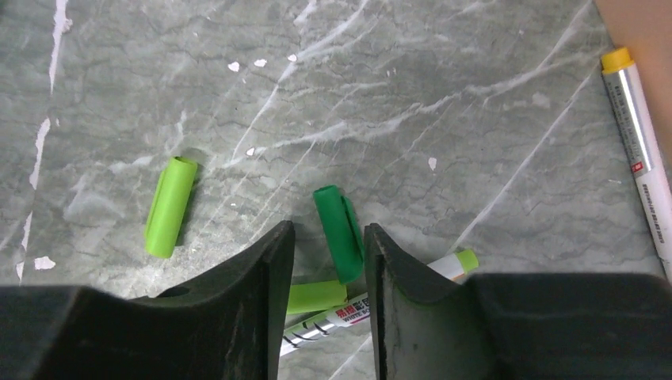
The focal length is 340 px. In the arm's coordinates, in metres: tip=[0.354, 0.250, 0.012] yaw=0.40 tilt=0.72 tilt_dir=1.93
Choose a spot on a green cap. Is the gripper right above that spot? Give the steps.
Green cap: at (178, 174)
Going straight down, the gripper lands at: (328, 231)
Offset right in the picture ≈ -0.060 m
Offset up in the picture ≈ 0.025 m
Picture right, in the arm's axes = (cos(yaw), sin(yaw)) = (cos(0.40), sin(0.40)) = (0.921, 0.389)
Picture up, in the arm's axes = (-sin(yaw), cos(yaw)) = (-0.389, 0.921)
Move = offset right × picture right + offset up × picture up = -0.060 × (0.921, 0.389) + 0.025 × (-0.389, 0.921) = (-0.065, 0.000) m
Target = tip + move = (0.354, 0.250) + (-0.065, 0.000) = (0.289, 0.250) m
Distance to move = √((-0.065)² + 0.000²) = 0.065 m
Lined up (within 0.02 m)? 0.065 ≥ 0.02, so no
